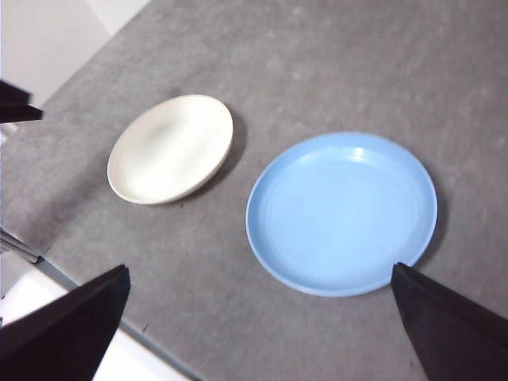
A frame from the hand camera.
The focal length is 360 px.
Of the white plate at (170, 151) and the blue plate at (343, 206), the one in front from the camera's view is the blue plate.
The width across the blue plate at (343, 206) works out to 19.7 centimetres.
